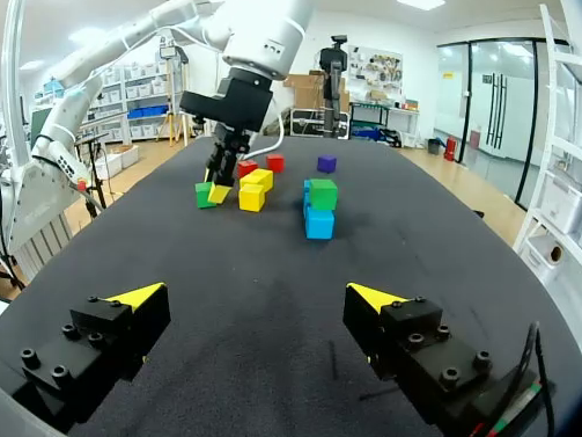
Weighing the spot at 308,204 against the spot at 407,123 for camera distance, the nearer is the spot at 308,204.
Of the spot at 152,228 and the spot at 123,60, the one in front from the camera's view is the spot at 152,228.
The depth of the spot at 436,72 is 3.75m.
